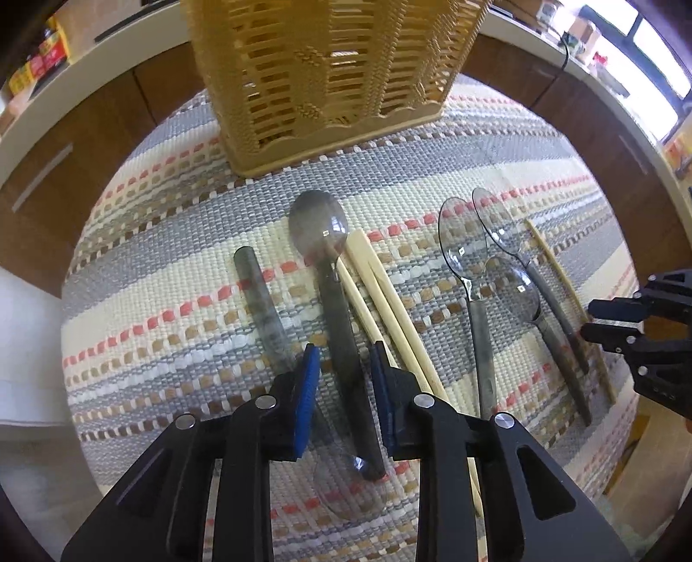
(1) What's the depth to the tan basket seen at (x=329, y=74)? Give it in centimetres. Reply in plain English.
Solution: In this image, the depth of the tan basket seen at (x=329, y=74) is roughly 10.8 cm.
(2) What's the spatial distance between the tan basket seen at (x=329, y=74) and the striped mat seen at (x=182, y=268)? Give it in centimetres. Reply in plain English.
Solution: Straight-line distance, the tan basket seen at (x=329, y=74) to the striped mat seen at (x=182, y=268): 13.8 cm.
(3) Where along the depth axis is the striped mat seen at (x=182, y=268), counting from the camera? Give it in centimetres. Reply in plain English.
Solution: Along the camera's viewing axis, the striped mat seen at (x=182, y=268) is 13.7 cm out.
